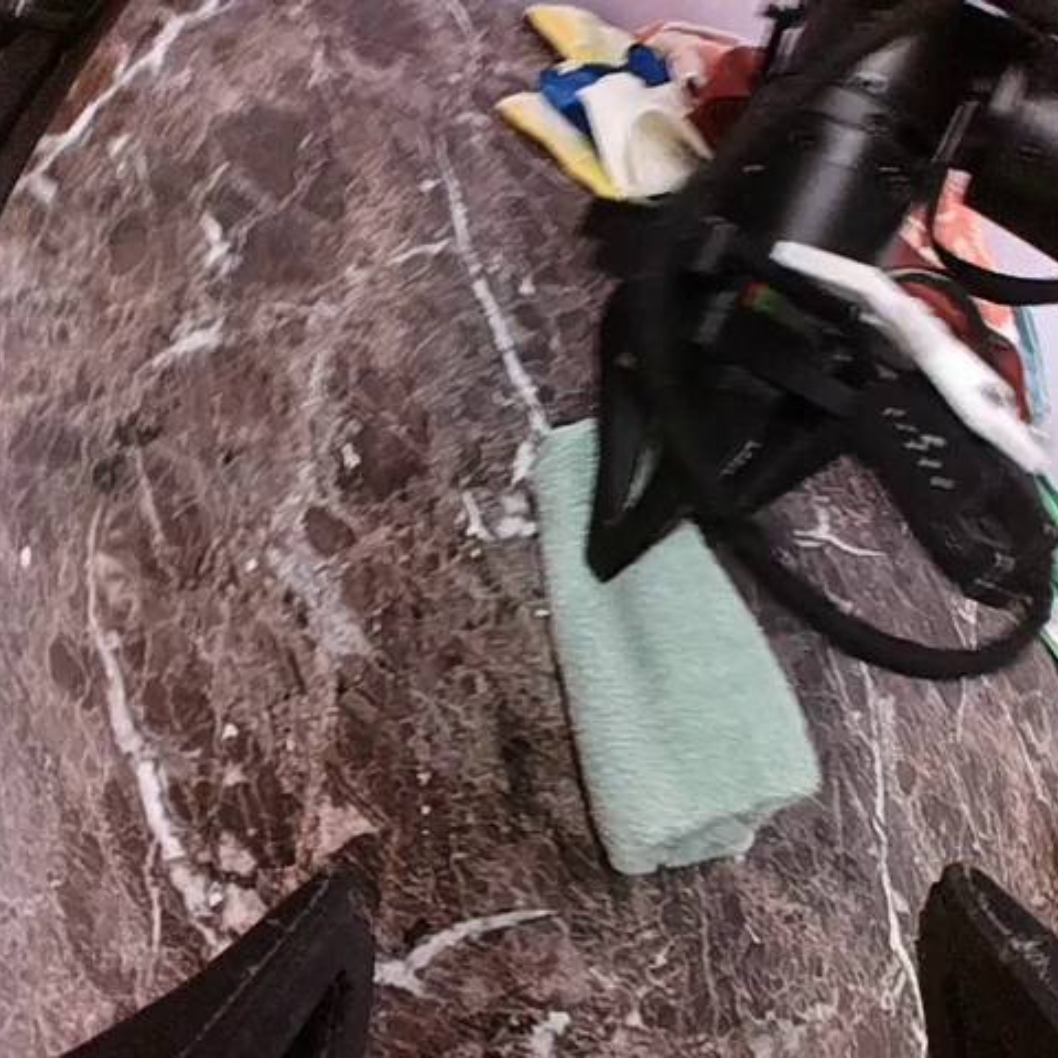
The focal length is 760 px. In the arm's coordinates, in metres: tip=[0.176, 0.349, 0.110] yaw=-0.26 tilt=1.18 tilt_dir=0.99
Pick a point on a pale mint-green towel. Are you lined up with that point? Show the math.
Pale mint-green towel: at (686, 715)
Spot straight below the gripper: (390, 939)
Offset right in the image ≈ 0.051 m
Offset up in the image ≈ 0.058 m
Image right, in the arm's axes = (cos(yaw), sin(yaw)) = (cos(-0.26), sin(-0.26)) = (0.966, -0.257)
Image up, in the arm's axes = (-sin(yaw), cos(yaw)) = (0.257, 0.966)
Move = offset right * image right + offset up * image up = 0.051 * (0.966, -0.257) + 0.058 * (0.257, 0.966) = (0.064, 0.043) m
Goal = tip + move = (0.176, 0.349) + (0.064, 0.043) = (0.240, 0.392) m
Length of the move = sqrt(0.064^2 + 0.043^2) = 0.077 m
Lined up (within 0.02 m)? 0.077 >= 0.02, so no
